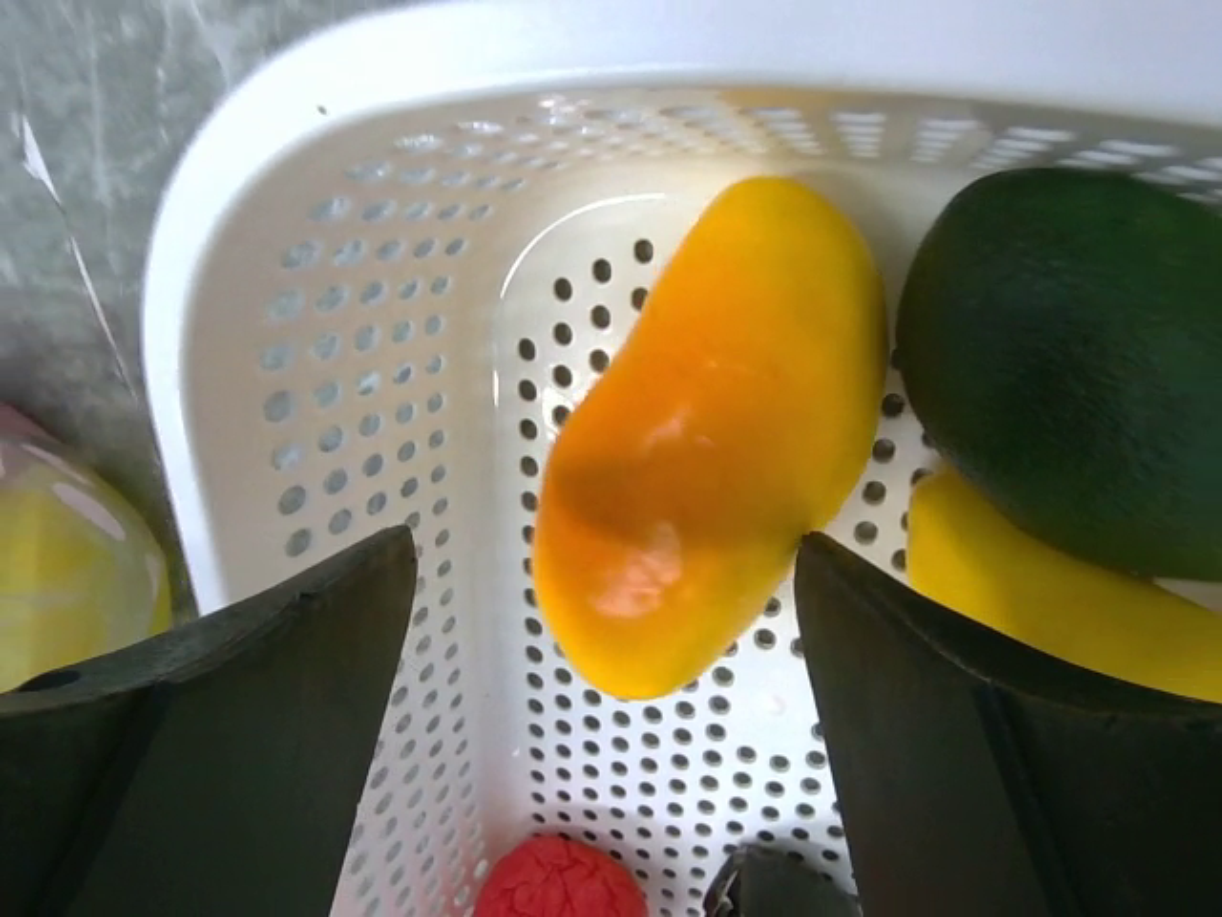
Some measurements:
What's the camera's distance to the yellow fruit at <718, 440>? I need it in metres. 0.141 metres.
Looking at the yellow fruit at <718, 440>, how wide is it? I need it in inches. 2.2 inches.
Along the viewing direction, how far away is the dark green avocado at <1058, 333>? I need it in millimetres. 112 millimetres.
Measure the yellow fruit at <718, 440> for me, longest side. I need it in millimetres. 107 millimetres.
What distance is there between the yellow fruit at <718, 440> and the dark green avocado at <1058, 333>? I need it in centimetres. 5.8 centimetres.
